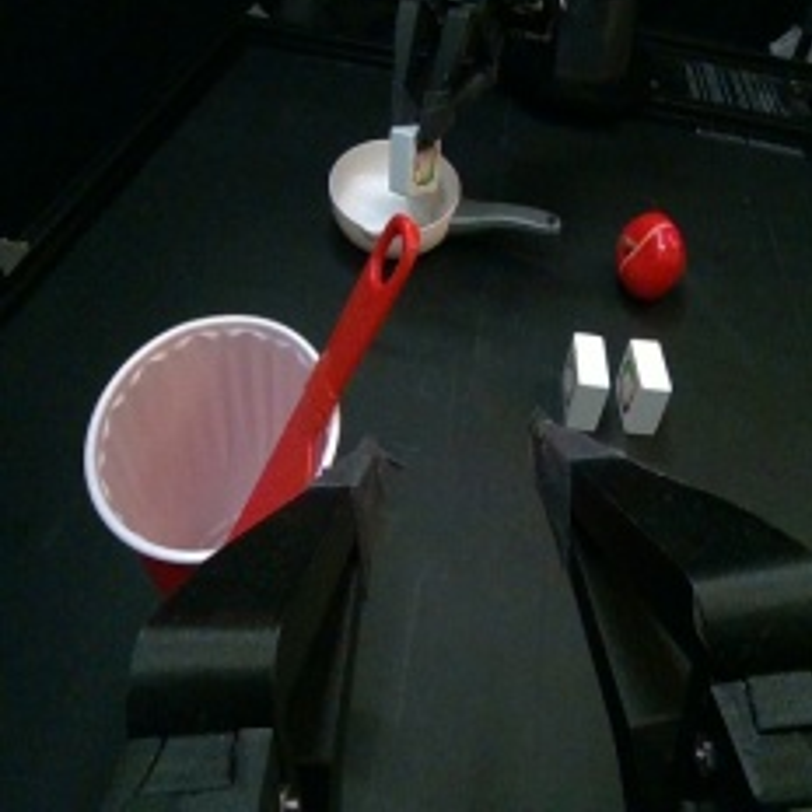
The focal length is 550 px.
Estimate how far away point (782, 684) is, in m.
0.062
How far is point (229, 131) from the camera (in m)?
0.587
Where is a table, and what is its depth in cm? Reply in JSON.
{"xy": [789, 372], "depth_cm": 45.0}
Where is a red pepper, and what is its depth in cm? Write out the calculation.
Pixel: (649, 253)
Edges: (617, 255), (684, 255)
Size in pixels = 684 − 617 = 67 px
Actual size ≈ 5.3 cm
Depth = focal length × actual size / size in pixels = 550 × 5.3 / 67 = 43.5 cm
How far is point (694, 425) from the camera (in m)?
0.412
